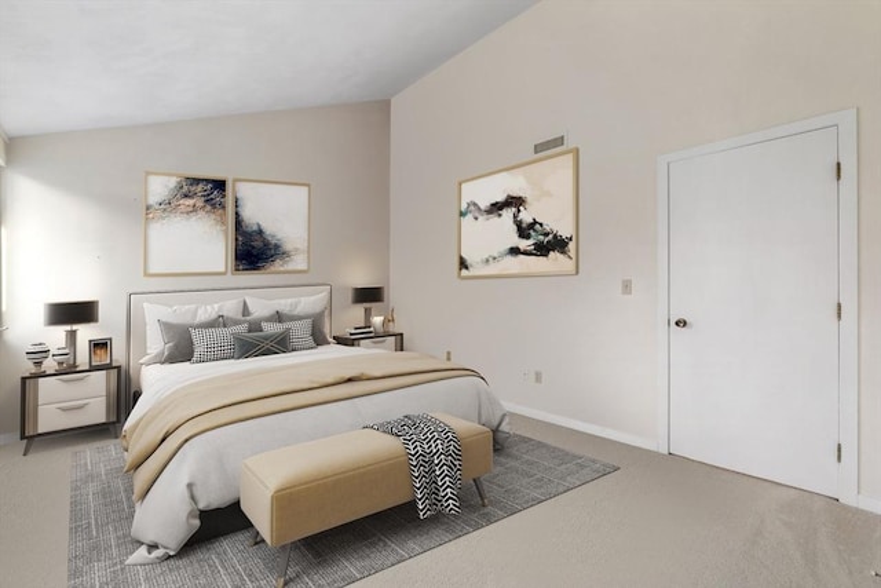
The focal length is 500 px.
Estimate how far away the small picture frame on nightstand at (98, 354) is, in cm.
412.5
